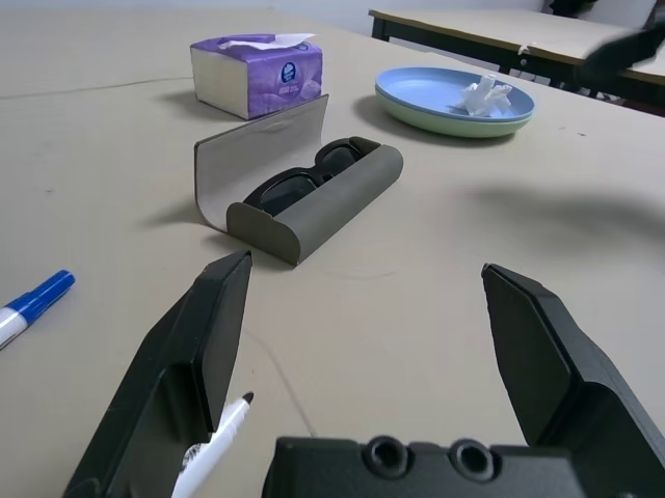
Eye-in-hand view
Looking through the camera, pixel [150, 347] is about 0.082 m away.
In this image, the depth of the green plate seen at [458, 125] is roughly 0.434 m.
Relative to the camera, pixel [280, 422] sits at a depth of 0.174 m.
